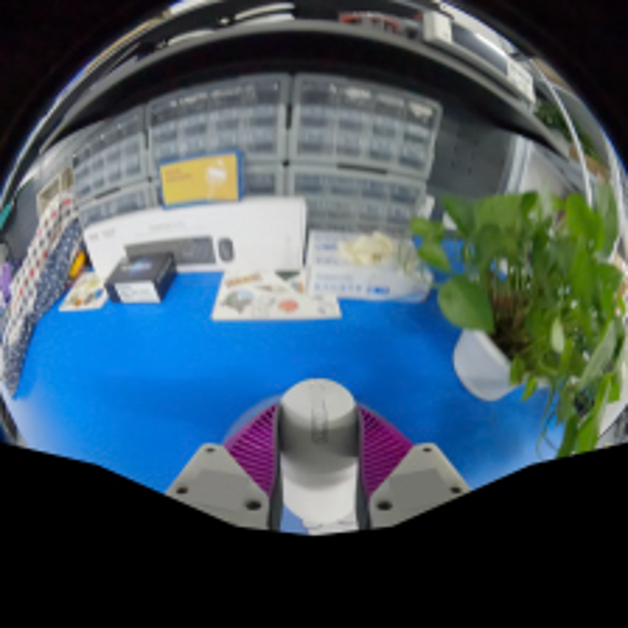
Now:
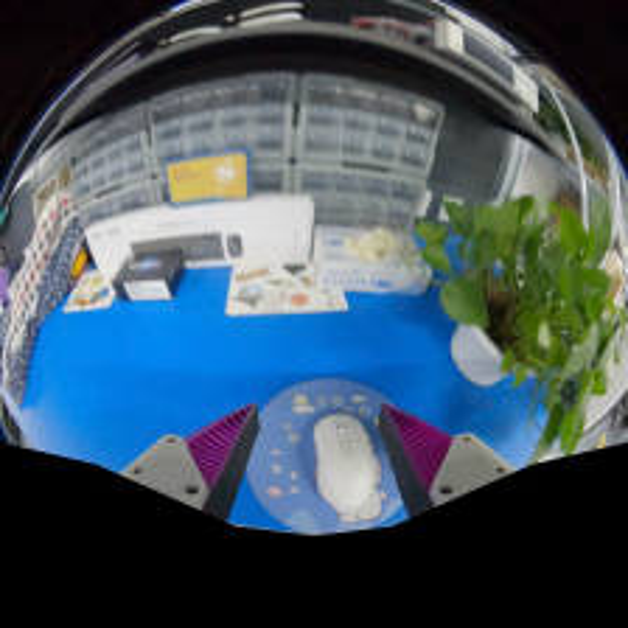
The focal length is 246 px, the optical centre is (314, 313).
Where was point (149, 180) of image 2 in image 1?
[146, 183]
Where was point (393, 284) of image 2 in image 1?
[391, 291]
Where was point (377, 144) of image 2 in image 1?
[373, 145]
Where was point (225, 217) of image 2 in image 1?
[217, 220]
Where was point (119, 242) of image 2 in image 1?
[114, 244]
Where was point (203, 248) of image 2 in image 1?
[194, 251]
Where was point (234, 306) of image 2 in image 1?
[220, 311]
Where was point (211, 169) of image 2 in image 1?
[203, 171]
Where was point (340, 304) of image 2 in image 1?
[333, 311]
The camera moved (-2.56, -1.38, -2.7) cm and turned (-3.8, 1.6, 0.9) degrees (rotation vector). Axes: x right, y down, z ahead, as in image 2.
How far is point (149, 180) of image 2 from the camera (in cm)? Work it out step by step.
In image 1: (146, 183)
Lens distortion: too large to triangulate
Estimated depth ≈ 35.6 cm
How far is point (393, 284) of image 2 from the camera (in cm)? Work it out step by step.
In image 1: (391, 291)
Lens distortion: small
Without the rotation = (391, 291) rotated by (3.8, -1.6, -0.9) degrees = (384, 274)
Disparity in y = 274 - 284 = -10 px
Pixels from centre = 274 - 313 = -39 px
Depth = (focal length * move down - pixels from centre * move ahead) / disparity = (246 * (-1.38) - (-39) * (-2.7)) / (-10) = (-339.48 - 105.3) / (-10) = -444.78 / (-10) = 44.5 cm
